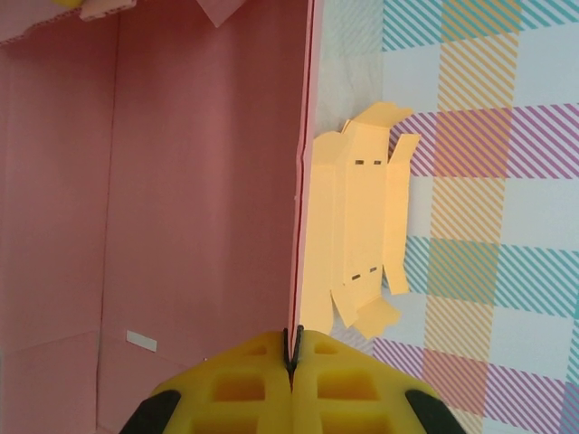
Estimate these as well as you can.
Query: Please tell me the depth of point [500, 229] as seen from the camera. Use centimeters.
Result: 46.7 cm
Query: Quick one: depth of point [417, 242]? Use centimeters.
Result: 52.3 cm
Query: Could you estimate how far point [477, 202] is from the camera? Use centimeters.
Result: 47.6 cm
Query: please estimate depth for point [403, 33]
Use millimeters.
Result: 483 mm
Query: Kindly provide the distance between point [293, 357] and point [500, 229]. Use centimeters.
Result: 48.5 cm
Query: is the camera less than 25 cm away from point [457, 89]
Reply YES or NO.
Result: NO
